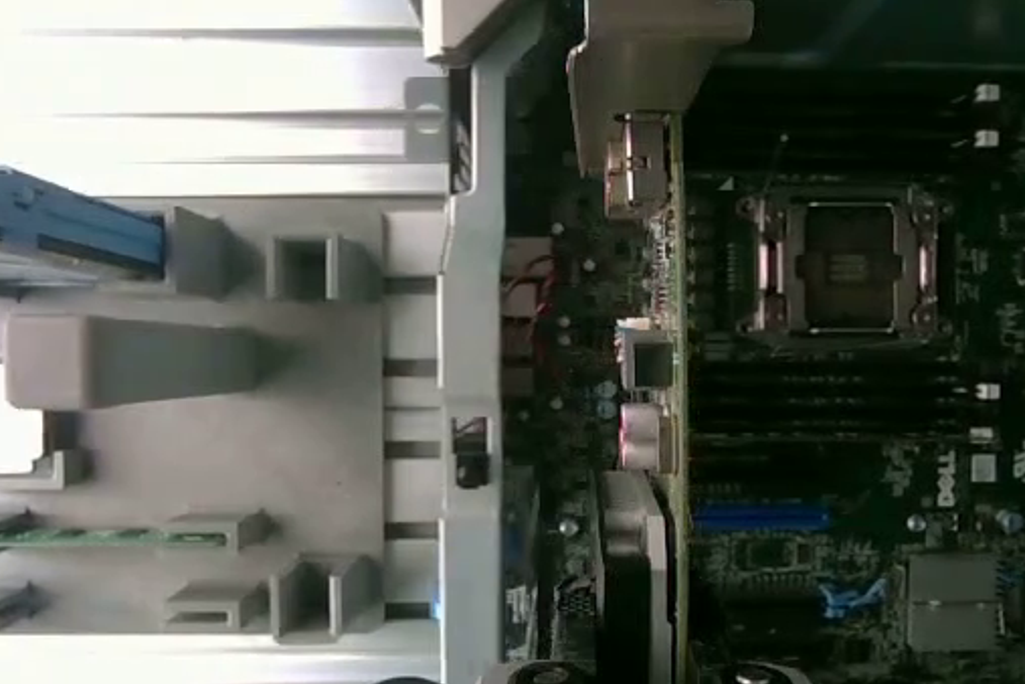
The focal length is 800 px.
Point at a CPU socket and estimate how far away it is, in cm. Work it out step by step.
Location: (848, 255)
Opposite edges: (757, 265), (935, 265)
Size in pixels = 935 - 757 = 178 px
Physical size ~ 8.4 cm
Depth = focal length * physical size / size in pixels = 800 * 8.4 / 178 = 37.8 cm
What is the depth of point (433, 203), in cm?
38.5
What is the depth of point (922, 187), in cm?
37.3
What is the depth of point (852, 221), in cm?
37.1
